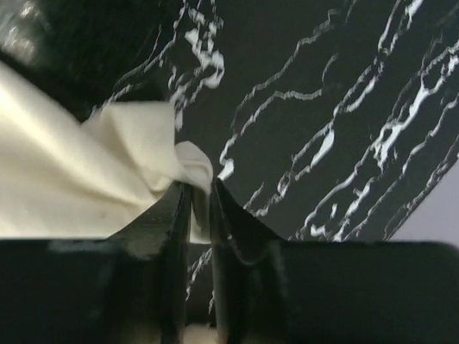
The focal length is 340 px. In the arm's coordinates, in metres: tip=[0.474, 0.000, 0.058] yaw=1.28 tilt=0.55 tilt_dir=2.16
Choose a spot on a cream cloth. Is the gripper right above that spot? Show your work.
Cream cloth: pixel (14, 169)
Going straight down, the gripper lands at: (174, 149)
Error right in the picture ≈ -0.074 m
Error up in the picture ≈ 0.008 m (measured parallel to the ground, though from here the point appears below the landing spot)
Picture right, in the arm's axes = (cos(yaw), sin(yaw)) = (cos(1.28), sin(1.28)) = (0.287, 0.958)
Picture up, in the arm's axes = (-sin(yaw), cos(yaw)) = (-0.958, 0.287)
Move = error right × picture right + error up × picture up = -0.074 × (0.287, 0.958) + 0.008 × (-0.958, 0.287) = (-0.029, -0.069) m
New position = tip + move = (0.474, 0.000) + (-0.029, -0.069) = (0.445, -0.069) m
Length of the move = √((-0.029)² + (-0.069)²) = 0.075 m
Lined up (within 0.02 m)? 0.075 ≥ 0.02, so no
